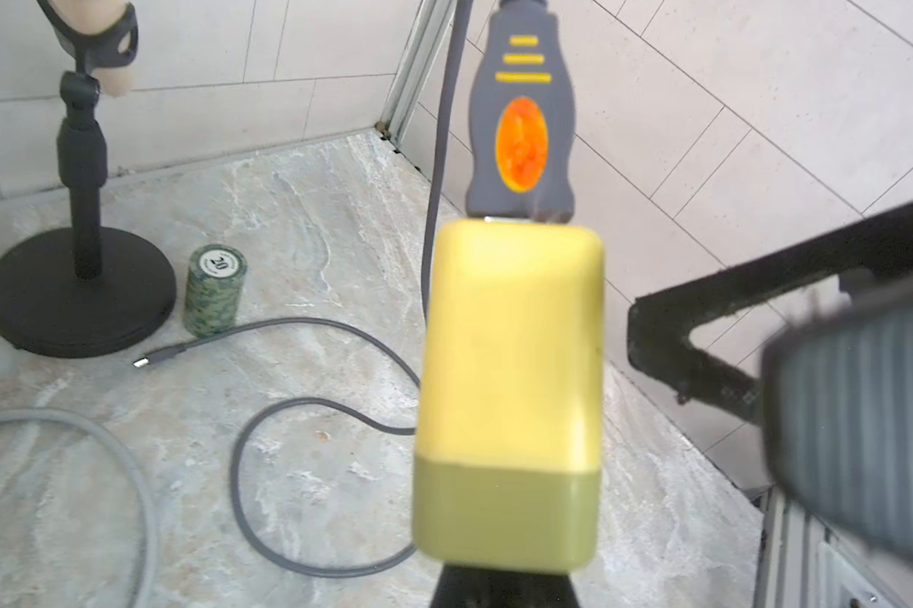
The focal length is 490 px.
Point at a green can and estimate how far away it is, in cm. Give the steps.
Position in the image: (216, 262)
Edges: (204, 336), (222, 245)
Size in the image = sqrt((222 - 204)**2 + (336 - 245)**2) = 93 px
Actual size ~ 7.2 cm
Depth = focal length * actual size / size in the image = 490 * 7.2 / 93 = 37.9 cm
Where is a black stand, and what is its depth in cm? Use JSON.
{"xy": [80, 289], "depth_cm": 36.3}
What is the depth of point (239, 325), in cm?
42.0
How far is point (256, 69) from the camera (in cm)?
52.6
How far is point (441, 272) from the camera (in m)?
0.088
